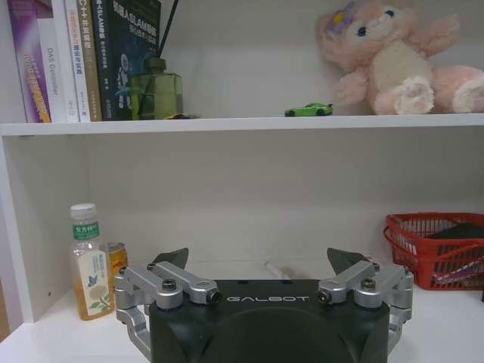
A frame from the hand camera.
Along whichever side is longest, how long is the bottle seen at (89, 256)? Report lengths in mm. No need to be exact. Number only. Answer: 204
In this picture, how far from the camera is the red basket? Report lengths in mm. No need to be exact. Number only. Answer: 574
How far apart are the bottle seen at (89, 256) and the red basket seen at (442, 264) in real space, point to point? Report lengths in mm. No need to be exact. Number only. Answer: 657
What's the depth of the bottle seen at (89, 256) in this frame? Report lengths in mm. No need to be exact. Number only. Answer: 510
